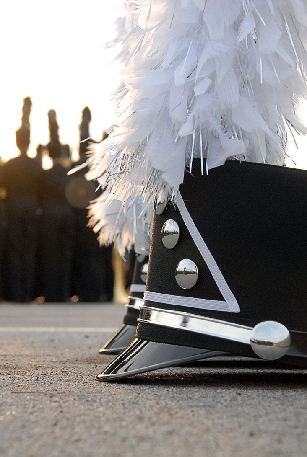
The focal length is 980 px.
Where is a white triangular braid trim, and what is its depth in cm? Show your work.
Position in the image: (207, 256)
Opposite edges: (177, 194), (236, 311)
Span in the image = sqrt((236 - 177)^2 + (311 - 194)^2) = 131 px
True span: about 12.5 cm
Depth = focal length * true span / span in the image = 980 * 12.5 / 131 = 93.5 cm
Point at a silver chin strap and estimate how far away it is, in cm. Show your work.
Position in the image: (256, 336)
Opposite edges: (140, 311), (298, 350)
Span in the image = sqrt((298 - 140)^2 + (350 - 311)^2) = 163 px
True span: about 15.0 cm
Depth = focal length * true span / span in the image = 980 * 15.0 / 163 = 90.2 cm
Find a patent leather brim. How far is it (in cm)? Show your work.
Position in the image: (151, 359)
Opposite edges: (97, 375), (223, 352)
Span in the image = sqrt((223 - 97)^2 + (375 - 352)^2) = 128 px
True span: about 12.2 cm
Depth = focal length * true span / span in the image = 980 * 12.2 / 128 = 93.4 cm
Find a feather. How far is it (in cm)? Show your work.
Position in the image: (246, 27)
Opposite edges: (238, 42), (252, 13)
Span in the image = sqrt((252 - 238)^2 + (42 - 13)^2) = 32 px
True span: about 3.2 cm
Depth = focal length * true span / span in the image = 980 * 3.2 / 32 = 98.0 cm
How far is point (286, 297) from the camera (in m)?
0.91
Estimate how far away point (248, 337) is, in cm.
90.2
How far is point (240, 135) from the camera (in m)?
0.96
